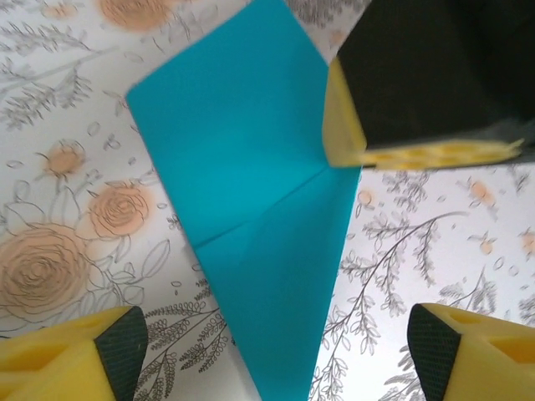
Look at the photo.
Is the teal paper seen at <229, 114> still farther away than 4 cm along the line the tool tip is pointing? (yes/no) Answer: yes
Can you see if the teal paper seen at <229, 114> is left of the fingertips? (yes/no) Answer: yes
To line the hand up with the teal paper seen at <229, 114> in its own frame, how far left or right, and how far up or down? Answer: 2.3 cm left and 3.9 cm up
